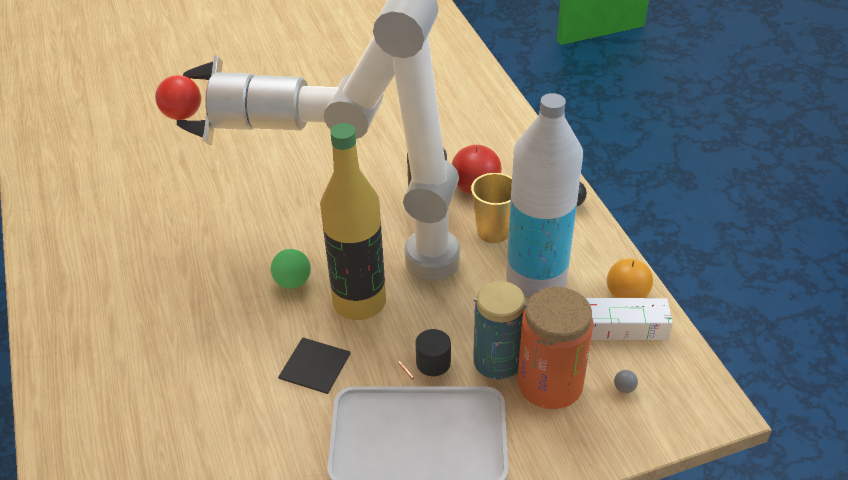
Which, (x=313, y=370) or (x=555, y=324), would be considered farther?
(x=313, y=370)

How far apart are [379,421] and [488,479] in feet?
0.516

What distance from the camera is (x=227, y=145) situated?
160.5 cm

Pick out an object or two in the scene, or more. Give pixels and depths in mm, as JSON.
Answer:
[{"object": "jar", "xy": [498, 329], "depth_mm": 1167}, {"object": "cup", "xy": [492, 213], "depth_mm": 1373}]

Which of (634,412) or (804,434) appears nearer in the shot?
(634,412)

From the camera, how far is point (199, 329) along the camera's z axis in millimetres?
1315

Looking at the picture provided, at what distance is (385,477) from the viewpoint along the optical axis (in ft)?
3.737

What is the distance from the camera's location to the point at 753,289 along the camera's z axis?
2510 millimetres

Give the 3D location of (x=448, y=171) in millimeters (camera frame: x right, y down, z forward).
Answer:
(33, -93, 1291)

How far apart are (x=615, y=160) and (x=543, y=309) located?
1847 millimetres

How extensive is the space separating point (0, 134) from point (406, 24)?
0.900 metres

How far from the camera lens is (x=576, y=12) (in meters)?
3.279

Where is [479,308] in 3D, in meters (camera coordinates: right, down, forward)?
(0.068, 0.084, 1.170)

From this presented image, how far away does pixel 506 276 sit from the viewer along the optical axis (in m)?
1.371

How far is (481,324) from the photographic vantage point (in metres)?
1.177

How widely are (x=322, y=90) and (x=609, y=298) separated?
0.477 meters

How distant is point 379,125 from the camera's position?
5.370 feet

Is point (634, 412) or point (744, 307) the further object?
point (744, 307)
